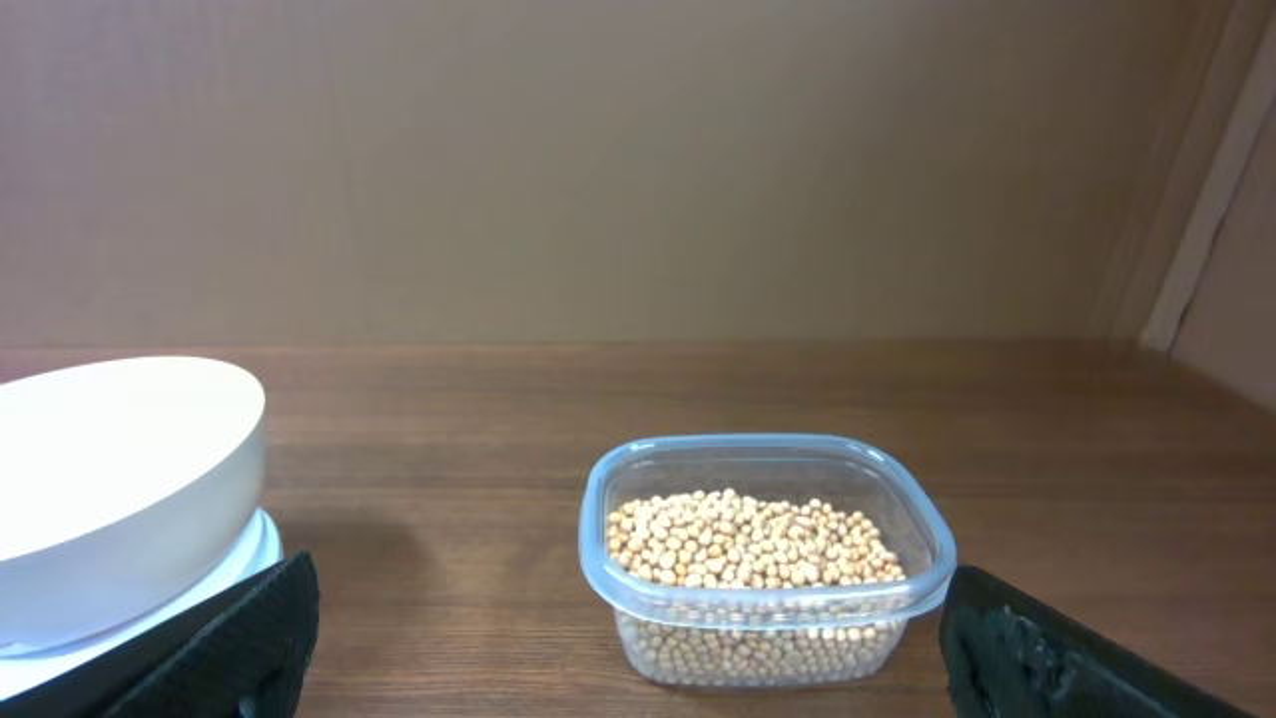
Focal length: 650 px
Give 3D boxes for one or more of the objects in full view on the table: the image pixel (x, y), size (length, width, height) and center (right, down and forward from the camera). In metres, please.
- clear plastic container: [706, 639]; [0.159, 0.115, 0.073]; [0.054, 0.101, 0.309] m

